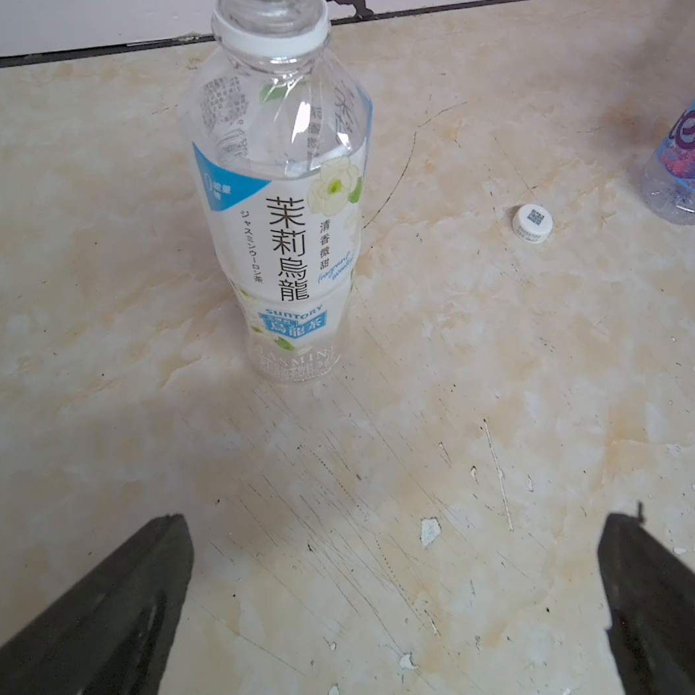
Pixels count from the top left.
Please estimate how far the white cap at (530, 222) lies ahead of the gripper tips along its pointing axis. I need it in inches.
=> Roughly 10.7 in ahead of the tips.
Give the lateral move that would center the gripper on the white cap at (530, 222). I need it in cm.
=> 11.5 cm to the right to line up with the white cap at (530, 222).
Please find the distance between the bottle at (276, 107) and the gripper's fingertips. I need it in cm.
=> The bottle at (276, 107) is 10.8 cm away.
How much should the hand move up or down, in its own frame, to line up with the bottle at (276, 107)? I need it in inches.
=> The TCP, moving up or down in the gripper frame to center on the bottle at (276, 107), needs to go 3.0 in up.
